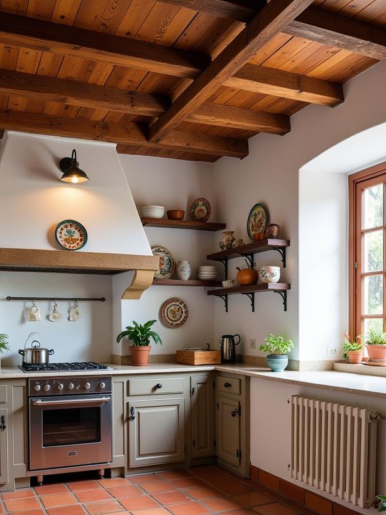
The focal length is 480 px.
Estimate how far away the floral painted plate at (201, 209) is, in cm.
449.6
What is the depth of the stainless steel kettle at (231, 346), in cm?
409.8
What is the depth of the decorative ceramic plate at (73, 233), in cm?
365.2
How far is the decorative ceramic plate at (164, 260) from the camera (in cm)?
439.5
